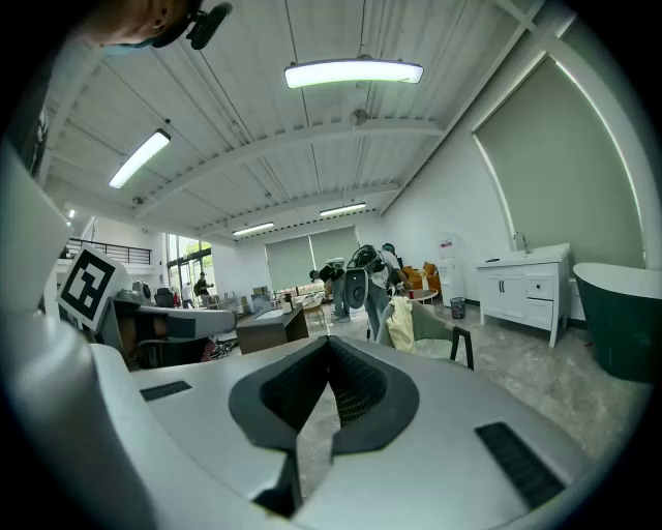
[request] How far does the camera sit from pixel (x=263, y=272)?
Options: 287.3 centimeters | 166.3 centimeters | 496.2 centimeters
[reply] 496.2 centimeters
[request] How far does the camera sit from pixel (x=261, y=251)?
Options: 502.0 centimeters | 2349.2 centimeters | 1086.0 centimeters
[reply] 502.0 centimeters
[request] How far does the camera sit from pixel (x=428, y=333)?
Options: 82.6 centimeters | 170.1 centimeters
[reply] 82.6 centimeters
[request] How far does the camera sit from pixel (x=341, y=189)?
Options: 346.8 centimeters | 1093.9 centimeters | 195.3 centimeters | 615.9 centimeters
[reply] 346.8 centimeters
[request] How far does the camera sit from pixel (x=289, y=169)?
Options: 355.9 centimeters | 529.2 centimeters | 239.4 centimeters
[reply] 239.4 centimeters
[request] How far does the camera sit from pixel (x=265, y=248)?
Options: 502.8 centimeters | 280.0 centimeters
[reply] 502.8 centimeters
